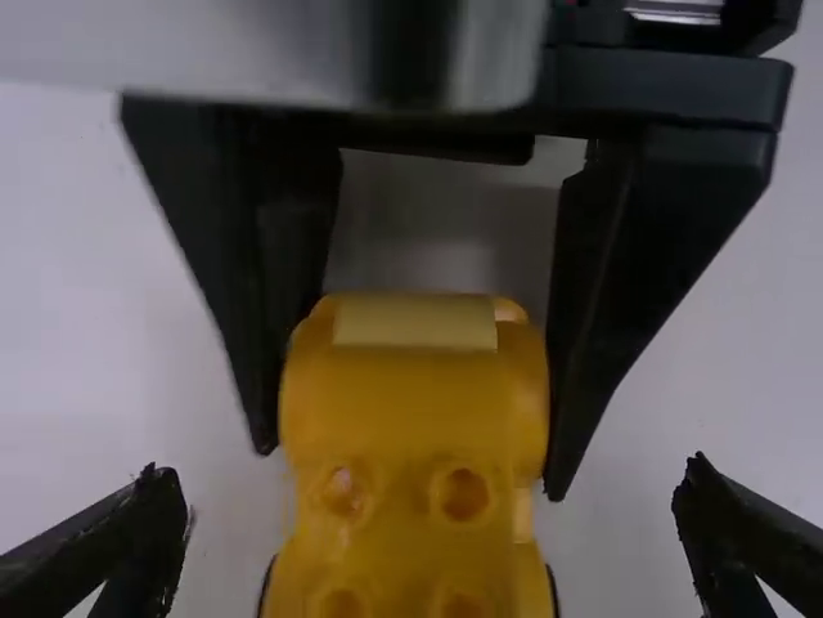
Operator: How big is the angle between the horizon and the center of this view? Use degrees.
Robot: 76°
